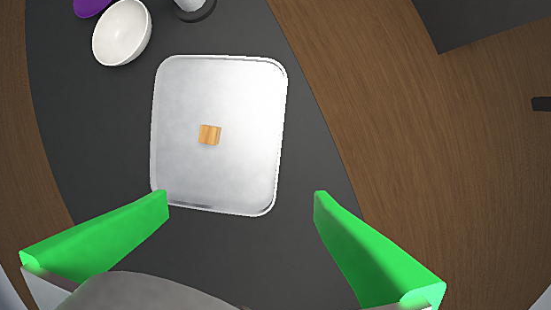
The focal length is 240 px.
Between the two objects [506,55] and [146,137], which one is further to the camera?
[506,55]

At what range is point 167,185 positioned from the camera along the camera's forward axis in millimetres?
440

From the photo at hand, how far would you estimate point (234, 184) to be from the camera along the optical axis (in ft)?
1.440

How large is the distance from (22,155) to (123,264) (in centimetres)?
220.3

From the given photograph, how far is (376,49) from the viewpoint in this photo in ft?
4.068

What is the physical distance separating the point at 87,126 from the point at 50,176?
174.0 centimetres

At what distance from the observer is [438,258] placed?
4.703ft

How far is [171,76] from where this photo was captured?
41.1 centimetres

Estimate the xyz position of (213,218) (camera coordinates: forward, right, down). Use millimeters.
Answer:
(452, -122, 126)

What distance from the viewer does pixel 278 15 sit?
121.8cm

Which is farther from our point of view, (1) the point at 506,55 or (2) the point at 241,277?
(1) the point at 506,55

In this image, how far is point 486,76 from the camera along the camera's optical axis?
1.241 m

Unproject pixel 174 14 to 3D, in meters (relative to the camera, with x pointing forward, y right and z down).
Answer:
(0.396, -0.203, -0.284)

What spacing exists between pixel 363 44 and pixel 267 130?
3.758ft

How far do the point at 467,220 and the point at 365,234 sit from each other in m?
2.019

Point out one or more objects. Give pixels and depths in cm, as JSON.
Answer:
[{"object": "block", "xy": [209, 135], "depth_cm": 39.5}, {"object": "bowl", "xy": [121, 33], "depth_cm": 39.4}, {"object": "tray", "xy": [244, 136], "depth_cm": 42.7}]

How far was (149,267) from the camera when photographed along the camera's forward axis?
472 millimetres

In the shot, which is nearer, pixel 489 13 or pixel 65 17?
pixel 65 17
